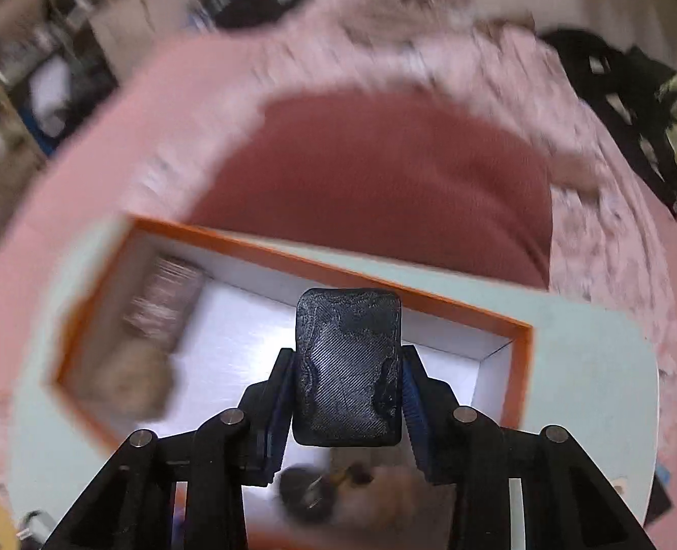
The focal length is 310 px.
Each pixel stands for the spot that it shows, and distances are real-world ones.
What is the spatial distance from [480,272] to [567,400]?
0.378 ft

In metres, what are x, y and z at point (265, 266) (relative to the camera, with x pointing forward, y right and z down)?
(0.173, -0.041, -0.005)

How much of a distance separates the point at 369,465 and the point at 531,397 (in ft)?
0.37

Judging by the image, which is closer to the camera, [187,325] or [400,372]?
[400,372]

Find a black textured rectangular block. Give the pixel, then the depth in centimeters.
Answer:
(348, 336), 10.1 centimeters

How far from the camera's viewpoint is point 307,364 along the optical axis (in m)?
0.10

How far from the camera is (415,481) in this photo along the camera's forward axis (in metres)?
0.15

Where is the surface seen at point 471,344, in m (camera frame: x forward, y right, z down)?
(0.160, 0.074, 0.039)

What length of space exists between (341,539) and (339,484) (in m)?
0.04

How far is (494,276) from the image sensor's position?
21.1 cm

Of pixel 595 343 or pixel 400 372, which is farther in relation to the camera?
pixel 595 343

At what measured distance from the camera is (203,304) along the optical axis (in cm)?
22.1

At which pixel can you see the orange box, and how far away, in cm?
(346, 276), 15.1 cm

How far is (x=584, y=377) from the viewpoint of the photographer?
16.4 cm

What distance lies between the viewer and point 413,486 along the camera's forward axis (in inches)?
5.69

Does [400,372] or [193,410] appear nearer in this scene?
[400,372]

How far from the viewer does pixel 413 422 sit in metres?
0.08

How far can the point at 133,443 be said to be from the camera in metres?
0.06
